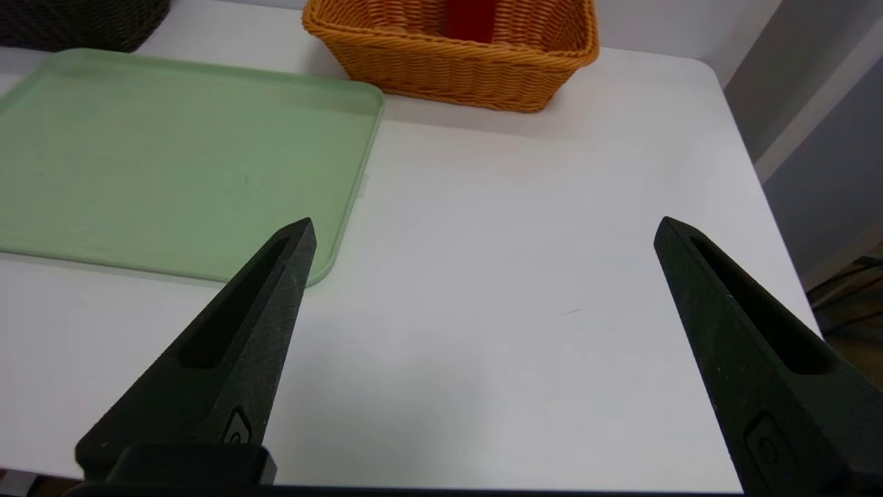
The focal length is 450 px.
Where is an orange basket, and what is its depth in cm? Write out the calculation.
Position in the image: (504, 74)
Opposite edges: (334, 56), (597, 56)
Size in the image = 597 − 334 = 263 px
Actual size ≈ 26.0 cm
Depth = focal length × actual size / size in the image = 450 × 26.0 / 263 = 44.5 cm
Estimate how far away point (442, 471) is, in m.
0.28
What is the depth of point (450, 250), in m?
0.39
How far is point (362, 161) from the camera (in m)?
0.44
